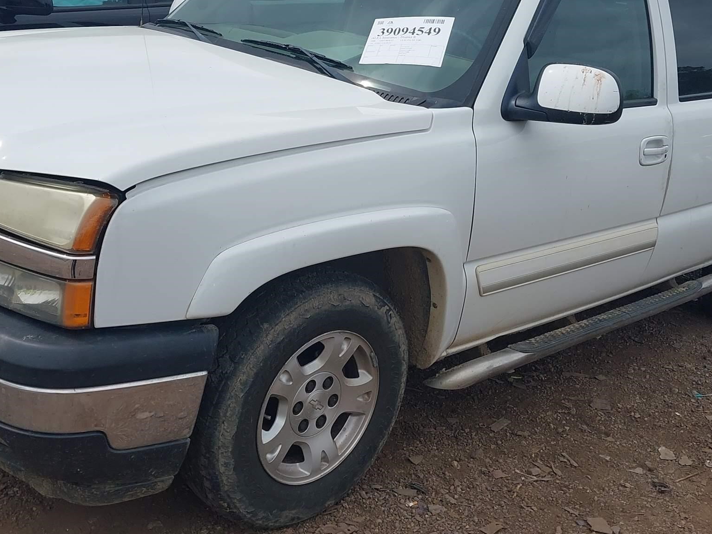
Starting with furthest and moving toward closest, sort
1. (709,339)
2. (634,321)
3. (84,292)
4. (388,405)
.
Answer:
1. (709,339)
2. (634,321)
3. (388,405)
4. (84,292)

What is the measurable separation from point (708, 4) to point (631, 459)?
208 cm

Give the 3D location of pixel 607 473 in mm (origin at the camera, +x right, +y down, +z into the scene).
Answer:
(950, 778, 3683)

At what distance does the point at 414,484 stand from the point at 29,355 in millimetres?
1593

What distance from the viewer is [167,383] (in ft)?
7.99

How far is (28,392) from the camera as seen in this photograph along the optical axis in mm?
2292

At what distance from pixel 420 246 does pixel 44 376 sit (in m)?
1.19

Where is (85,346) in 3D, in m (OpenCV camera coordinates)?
(-0.65, 0.19, 2.30)

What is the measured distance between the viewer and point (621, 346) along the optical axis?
16.3ft

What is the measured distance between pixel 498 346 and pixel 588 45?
144cm

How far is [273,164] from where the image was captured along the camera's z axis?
2.55 meters

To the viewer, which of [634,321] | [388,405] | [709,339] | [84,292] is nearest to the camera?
[84,292]

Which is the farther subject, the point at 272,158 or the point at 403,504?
the point at 403,504

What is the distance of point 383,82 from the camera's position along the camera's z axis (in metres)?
3.17

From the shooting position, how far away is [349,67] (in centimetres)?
325

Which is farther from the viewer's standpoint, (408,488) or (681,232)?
(681,232)

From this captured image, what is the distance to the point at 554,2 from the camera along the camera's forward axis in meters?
3.39

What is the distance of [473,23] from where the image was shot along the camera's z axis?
10.8 ft

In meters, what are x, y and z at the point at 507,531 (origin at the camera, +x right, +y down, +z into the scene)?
(0.50, 0.87, 3.22)

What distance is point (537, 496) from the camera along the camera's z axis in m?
3.46

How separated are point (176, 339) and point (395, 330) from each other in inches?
33.1

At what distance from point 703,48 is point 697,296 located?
122cm

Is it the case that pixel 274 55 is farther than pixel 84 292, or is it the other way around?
pixel 274 55
